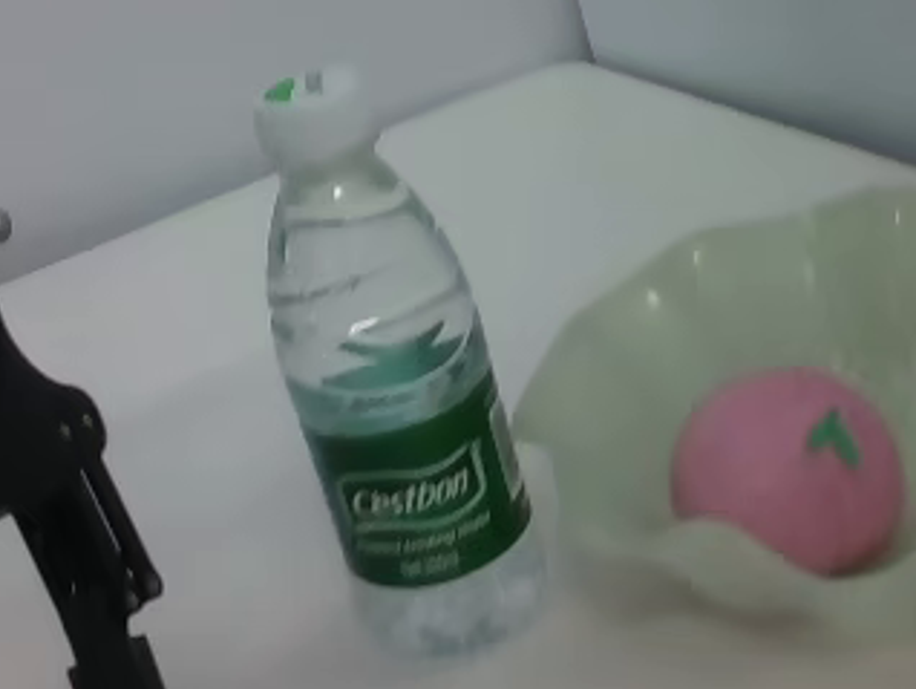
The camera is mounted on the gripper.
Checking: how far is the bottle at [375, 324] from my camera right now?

0.484 m

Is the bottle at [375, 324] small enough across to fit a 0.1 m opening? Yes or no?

Yes

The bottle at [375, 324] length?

0.178 m

